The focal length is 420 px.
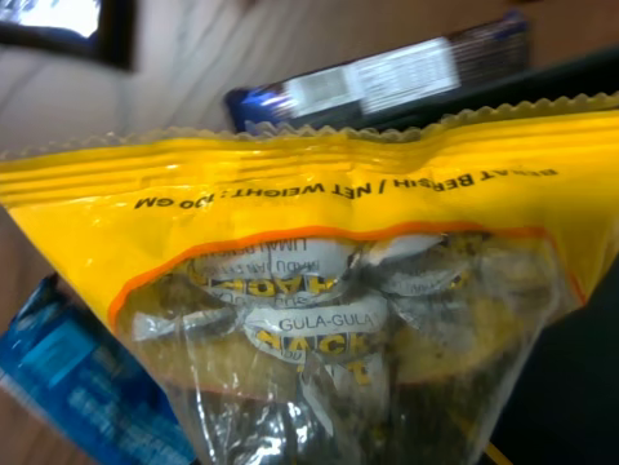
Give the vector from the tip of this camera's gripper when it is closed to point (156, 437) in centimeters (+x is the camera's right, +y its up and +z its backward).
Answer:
(-7.7, -6.2, -10.6)

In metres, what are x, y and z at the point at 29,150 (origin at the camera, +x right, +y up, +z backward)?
(-0.137, 0.040, -0.212)

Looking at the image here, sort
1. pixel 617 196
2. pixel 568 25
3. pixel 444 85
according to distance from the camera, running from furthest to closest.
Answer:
pixel 568 25
pixel 444 85
pixel 617 196

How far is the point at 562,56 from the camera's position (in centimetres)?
20.2

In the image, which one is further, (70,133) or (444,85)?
(70,133)

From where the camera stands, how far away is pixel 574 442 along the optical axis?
0.706 feet

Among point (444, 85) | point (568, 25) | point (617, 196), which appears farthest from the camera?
point (568, 25)

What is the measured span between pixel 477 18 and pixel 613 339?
0.18 m

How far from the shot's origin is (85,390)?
0.19 m

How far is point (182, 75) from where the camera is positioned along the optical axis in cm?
20.7

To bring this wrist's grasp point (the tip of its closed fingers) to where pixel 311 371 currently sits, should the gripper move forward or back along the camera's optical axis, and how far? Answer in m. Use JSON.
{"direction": "back", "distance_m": 0.017}

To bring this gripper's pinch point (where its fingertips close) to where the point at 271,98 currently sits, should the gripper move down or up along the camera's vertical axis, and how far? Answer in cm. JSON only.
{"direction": "up", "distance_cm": 9.3}

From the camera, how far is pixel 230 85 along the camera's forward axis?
0.21 meters

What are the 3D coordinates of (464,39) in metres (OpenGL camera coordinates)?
(0.069, 0.085, -0.179)

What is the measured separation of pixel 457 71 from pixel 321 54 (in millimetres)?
66

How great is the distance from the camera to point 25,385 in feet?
0.59

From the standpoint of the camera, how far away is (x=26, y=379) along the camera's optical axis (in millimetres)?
180

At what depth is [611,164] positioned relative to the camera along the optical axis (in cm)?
8.2

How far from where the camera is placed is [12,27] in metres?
0.19

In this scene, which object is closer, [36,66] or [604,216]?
[604,216]

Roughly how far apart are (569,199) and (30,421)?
270 millimetres

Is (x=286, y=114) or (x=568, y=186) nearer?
(x=568, y=186)

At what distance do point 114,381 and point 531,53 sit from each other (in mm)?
256

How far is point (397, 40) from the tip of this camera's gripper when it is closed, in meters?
0.17

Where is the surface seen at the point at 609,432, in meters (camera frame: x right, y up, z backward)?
(0.160, -0.107, -0.213)

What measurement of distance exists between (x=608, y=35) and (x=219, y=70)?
195mm

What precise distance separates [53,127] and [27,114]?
0.01 meters
